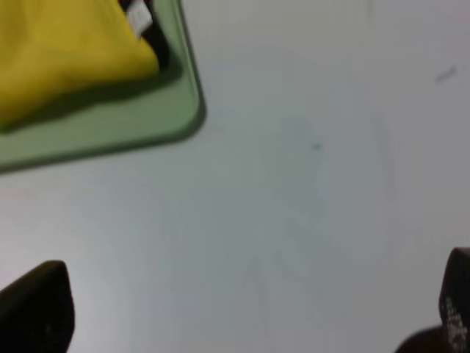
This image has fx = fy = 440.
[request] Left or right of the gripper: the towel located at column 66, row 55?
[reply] left
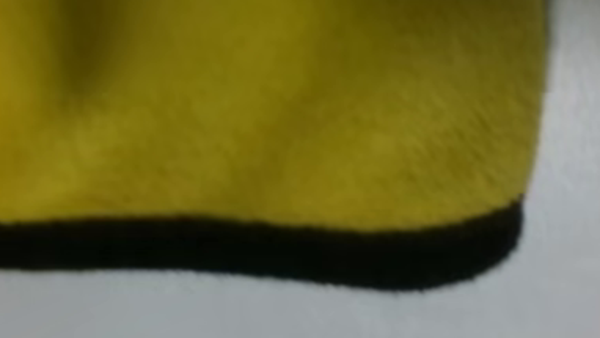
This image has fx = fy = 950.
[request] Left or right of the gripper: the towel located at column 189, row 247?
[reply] left
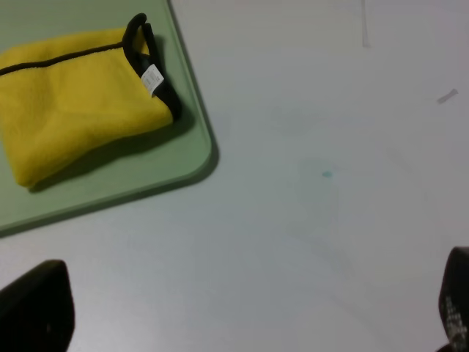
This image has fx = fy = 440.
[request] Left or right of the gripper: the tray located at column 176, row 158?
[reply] left
